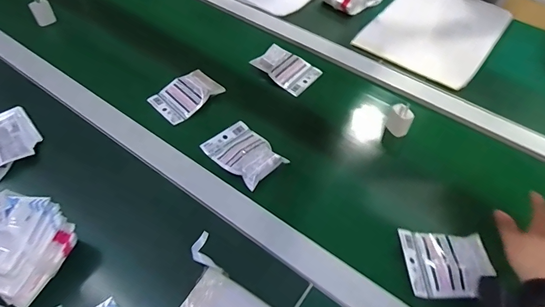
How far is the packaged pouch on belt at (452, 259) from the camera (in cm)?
53.2
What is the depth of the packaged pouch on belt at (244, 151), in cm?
65.0
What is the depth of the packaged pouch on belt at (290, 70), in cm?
80.8
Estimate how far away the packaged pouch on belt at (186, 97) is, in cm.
73.9
